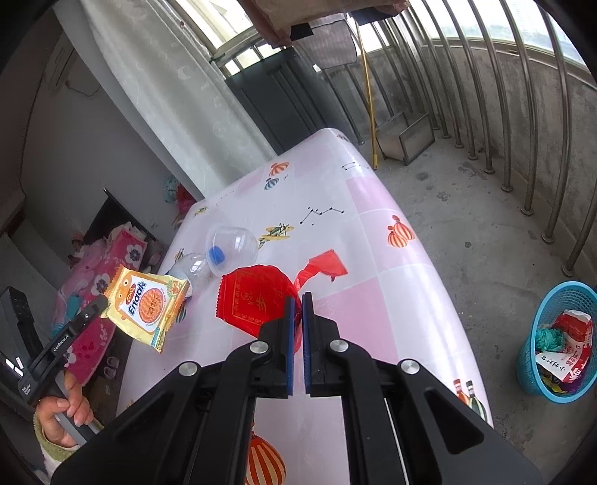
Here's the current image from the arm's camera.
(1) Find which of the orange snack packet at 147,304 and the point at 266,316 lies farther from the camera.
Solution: The orange snack packet at 147,304
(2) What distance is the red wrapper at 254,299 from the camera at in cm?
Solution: Around 13.3 cm
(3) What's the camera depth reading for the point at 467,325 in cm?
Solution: Around 48.1 cm
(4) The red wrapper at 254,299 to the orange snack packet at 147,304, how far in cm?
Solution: Around 15.9 cm
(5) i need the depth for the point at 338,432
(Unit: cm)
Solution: Around 13.4 cm
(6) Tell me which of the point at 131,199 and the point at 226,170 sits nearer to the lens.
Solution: The point at 226,170
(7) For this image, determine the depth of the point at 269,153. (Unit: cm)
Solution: Around 104.8 cm
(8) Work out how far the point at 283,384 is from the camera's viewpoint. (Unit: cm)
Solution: Around 6.4 cm
